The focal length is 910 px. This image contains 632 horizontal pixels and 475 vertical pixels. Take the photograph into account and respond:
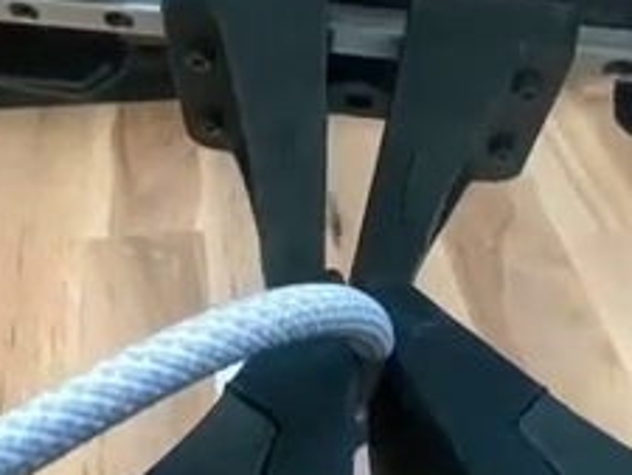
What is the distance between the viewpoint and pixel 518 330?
33.2 cm

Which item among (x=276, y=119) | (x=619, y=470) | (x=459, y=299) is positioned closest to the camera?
(x=619, y=470)

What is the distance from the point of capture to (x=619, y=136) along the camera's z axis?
42.3 cm

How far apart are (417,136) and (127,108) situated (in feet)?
0.87

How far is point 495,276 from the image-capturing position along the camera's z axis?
1.162 ft

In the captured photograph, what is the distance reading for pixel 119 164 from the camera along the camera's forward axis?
40.2cm

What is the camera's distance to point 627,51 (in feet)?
0.68

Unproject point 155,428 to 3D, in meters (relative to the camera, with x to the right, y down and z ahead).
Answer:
(-0.052, 0.061, 0.298)

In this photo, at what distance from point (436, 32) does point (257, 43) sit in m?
0.04

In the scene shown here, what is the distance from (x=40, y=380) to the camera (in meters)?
0.31

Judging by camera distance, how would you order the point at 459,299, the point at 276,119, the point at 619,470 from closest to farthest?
the point at 619,470, the point at 276,119, the point at 459,299

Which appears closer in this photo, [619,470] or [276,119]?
[619,470]

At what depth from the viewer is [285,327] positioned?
8.6 centimetres

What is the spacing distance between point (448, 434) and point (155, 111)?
381 mm

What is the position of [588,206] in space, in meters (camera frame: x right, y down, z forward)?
(0.114, -0.014, 0.386)

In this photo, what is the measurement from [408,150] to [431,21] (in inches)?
1.14

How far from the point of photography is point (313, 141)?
0.630ft

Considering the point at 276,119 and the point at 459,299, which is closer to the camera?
the point at 276,119

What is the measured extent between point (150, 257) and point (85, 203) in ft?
0.15

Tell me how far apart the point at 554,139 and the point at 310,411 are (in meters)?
0.37

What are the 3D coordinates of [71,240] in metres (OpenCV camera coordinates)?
(-0.099, 0.001, 0.365)

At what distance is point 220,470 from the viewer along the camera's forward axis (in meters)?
0.06
